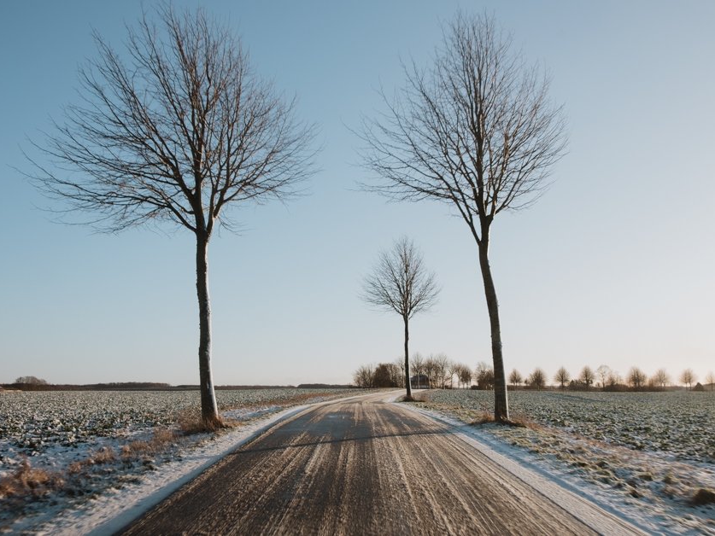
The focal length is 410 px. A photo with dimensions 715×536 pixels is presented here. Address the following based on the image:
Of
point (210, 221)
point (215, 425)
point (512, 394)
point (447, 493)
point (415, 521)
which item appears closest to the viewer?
point (415, 521)

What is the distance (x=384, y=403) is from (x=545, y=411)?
8200mm

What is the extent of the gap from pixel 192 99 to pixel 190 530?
12016 mm

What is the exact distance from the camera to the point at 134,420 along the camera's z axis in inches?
524

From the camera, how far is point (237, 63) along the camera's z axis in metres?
13.1

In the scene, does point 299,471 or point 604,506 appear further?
point 299,471

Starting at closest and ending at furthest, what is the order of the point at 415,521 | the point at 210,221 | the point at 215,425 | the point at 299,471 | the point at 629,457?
the point at 415,521, the point at 299,471, the point at 629,457, the point at 215,425, the point at 210,221

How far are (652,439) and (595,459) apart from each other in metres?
6.39

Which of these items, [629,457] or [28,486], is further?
[629,457]

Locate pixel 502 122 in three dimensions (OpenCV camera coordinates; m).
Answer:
(4.79, -4.79, 13.31)

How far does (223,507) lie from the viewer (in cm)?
404

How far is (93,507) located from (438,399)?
101ft

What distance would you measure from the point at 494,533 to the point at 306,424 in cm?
792

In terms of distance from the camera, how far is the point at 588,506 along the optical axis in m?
4.17

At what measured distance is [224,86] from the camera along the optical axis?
42.2ft

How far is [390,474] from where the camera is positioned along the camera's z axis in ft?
17.4

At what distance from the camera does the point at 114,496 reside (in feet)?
15.2

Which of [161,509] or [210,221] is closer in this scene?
[161,509]

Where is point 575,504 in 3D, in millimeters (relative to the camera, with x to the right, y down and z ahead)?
(2286, 2485, 4210)

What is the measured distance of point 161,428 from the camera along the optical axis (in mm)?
10134

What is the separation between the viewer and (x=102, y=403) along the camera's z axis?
917 inches

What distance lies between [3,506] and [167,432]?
4.90 metres

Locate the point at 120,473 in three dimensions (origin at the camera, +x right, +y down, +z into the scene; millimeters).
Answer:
(-3241, 2823, 5728)
